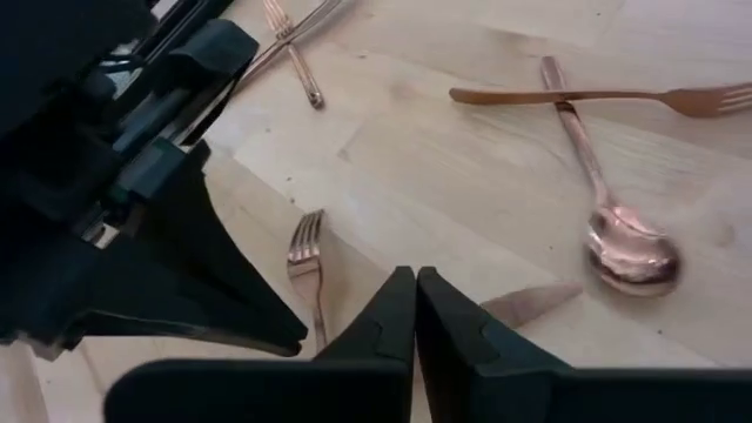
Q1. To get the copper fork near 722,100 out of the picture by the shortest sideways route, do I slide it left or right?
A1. right

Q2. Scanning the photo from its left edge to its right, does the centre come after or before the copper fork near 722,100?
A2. before

